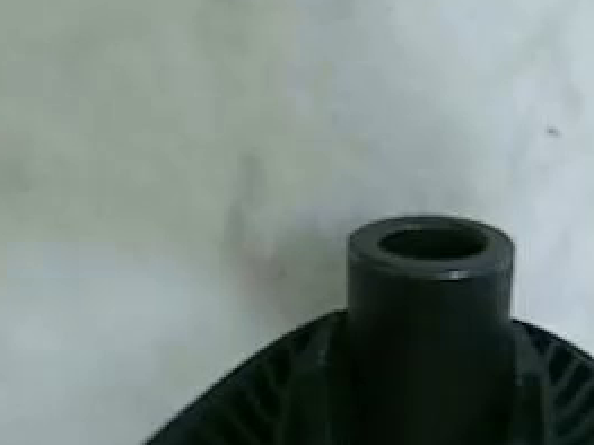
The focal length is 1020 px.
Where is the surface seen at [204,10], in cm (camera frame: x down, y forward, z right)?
(-2.7, 13.2, -1.1)

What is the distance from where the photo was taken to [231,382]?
11.8 centimetres

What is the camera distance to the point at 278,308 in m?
0.14

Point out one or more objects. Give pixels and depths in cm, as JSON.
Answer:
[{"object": "sleeve", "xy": [430, 396], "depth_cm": 11.4}]

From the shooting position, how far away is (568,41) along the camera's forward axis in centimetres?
12.6

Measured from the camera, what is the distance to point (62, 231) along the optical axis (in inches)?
5.65

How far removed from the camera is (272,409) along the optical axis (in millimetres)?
116

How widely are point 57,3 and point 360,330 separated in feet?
0.19

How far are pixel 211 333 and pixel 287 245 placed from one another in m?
0.02

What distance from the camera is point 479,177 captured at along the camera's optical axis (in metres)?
0.13

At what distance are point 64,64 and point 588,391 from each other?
77 mm

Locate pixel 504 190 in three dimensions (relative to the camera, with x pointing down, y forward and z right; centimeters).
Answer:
(-0.4, 13.3, 2.7)

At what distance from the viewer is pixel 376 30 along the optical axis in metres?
0.13

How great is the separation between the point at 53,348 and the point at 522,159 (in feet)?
0.23

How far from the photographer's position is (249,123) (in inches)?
5.33
